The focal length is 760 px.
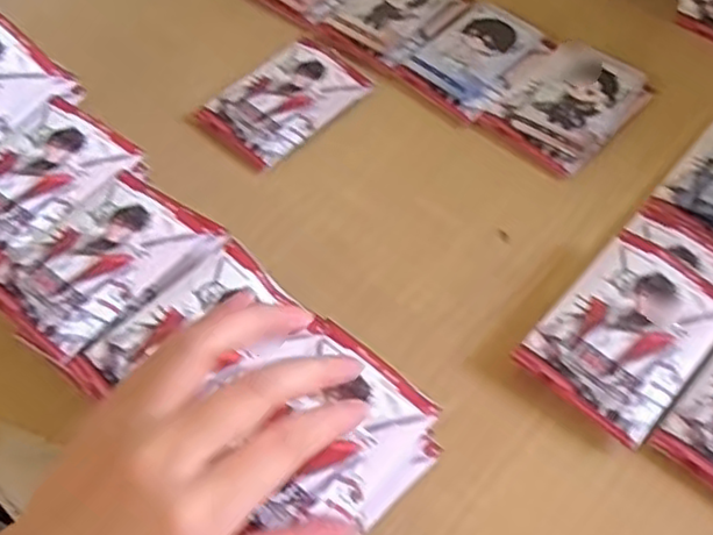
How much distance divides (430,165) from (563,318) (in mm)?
141

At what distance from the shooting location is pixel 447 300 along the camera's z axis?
17.23 inches

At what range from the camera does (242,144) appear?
1.645 ft

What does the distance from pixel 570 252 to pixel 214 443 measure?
0.879ft

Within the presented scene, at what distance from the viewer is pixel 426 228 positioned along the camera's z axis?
466 mm

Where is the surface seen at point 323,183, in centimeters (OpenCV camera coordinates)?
(-2.1, -5.4, 48.8)

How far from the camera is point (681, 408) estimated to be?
381mm

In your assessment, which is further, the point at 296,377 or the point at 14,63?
the point at 14,63

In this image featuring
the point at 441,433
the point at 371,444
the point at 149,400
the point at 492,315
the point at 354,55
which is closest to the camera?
the point at 149,400

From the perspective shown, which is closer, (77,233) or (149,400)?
(149,400)

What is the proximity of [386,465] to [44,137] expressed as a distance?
0.28 m

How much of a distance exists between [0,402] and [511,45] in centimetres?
39.3

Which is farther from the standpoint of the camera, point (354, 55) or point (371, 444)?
point (354, 55)

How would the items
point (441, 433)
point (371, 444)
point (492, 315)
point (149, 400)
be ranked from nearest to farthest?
point (149, 400) → point (371, 444) → point (441, 433) → point (492, 315)

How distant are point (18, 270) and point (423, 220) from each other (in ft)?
0.76

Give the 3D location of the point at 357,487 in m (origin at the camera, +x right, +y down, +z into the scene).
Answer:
(0.001, 0.098, 0.340)

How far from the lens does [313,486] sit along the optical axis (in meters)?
0.34

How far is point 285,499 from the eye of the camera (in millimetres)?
331

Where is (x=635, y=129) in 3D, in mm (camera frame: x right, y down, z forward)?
(183, -90, 498)

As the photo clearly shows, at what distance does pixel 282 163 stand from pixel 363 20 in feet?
0.45

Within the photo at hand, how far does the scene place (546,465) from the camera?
37.8 cm

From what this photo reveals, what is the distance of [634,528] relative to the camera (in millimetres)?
356

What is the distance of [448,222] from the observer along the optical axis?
0.47 metres
